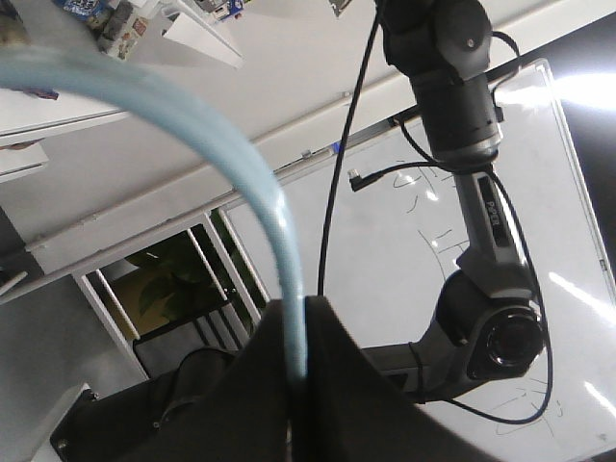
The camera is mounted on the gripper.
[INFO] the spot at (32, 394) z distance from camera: 146.0cm
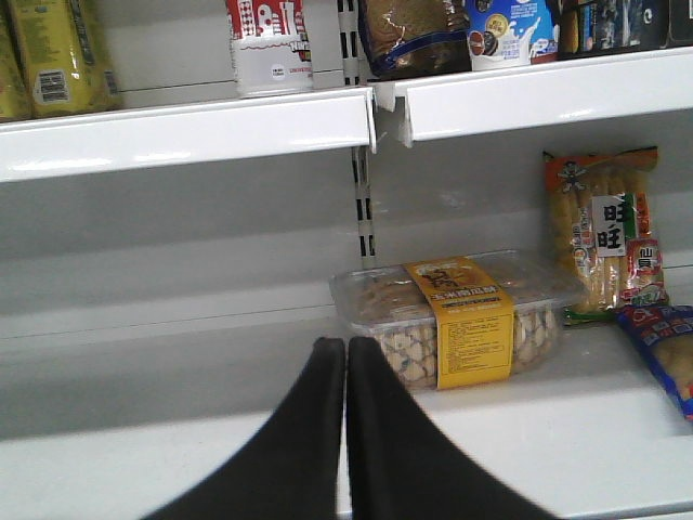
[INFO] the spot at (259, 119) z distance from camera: 29.8cm
